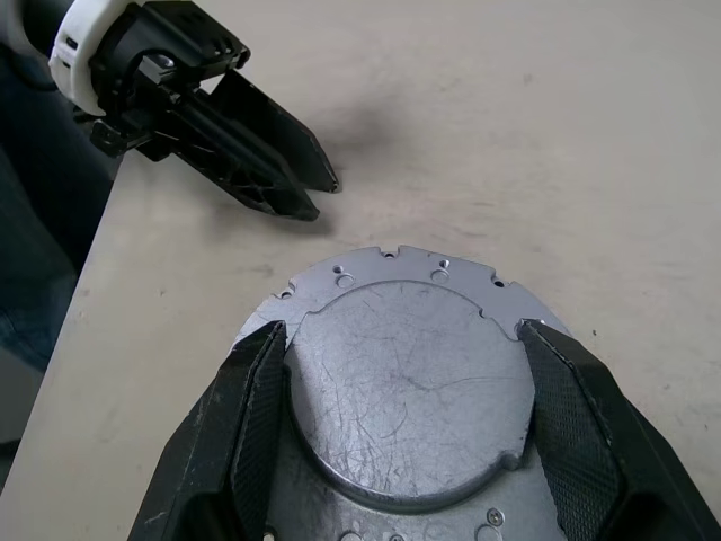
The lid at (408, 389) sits 3.7 inches from the camera.
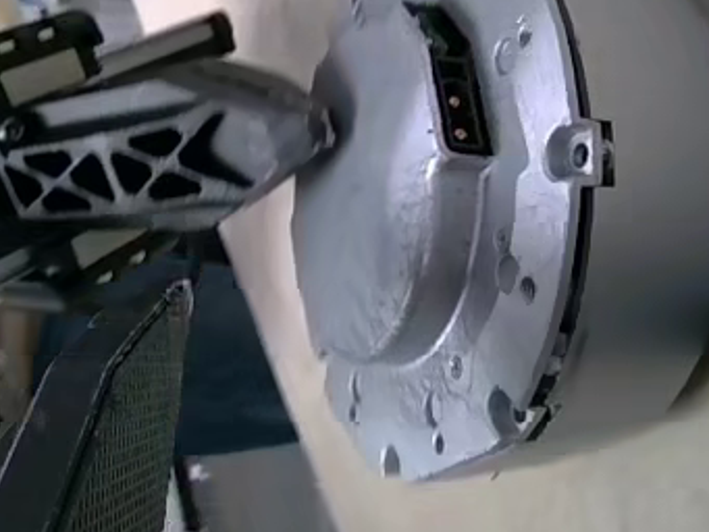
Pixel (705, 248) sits 3.6 inches from the camera.
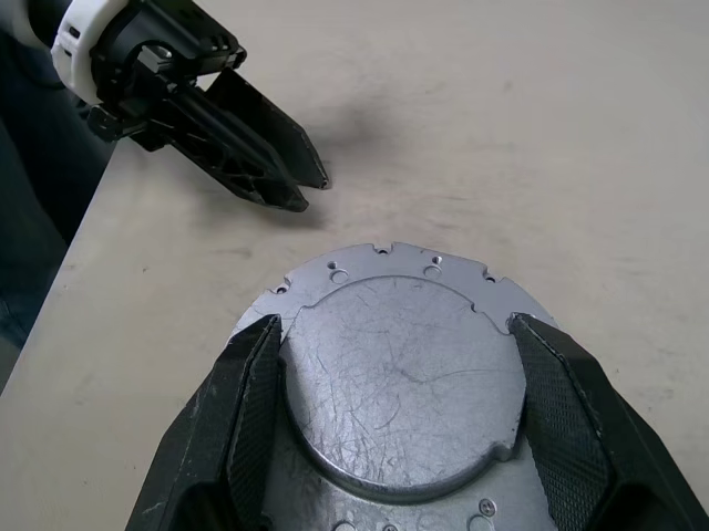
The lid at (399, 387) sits 3.7 inches from the camera.
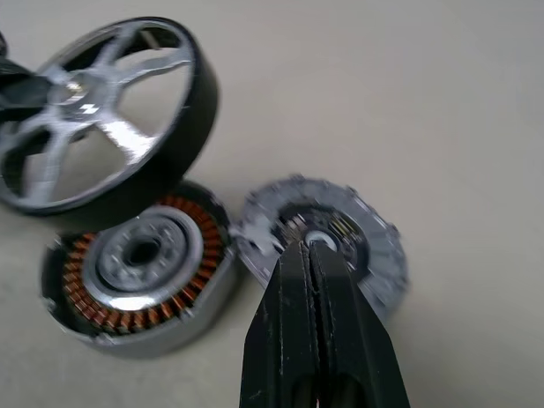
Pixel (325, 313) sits 2.7 inches from the camera.
